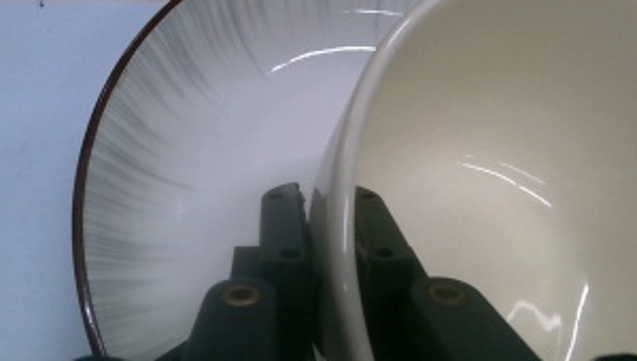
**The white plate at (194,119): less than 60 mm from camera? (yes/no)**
No

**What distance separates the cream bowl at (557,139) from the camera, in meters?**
0.13 m

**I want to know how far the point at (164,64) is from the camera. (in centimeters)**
12 cm

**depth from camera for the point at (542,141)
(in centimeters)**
13 cm

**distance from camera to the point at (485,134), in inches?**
5 in

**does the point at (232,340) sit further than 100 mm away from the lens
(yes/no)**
No

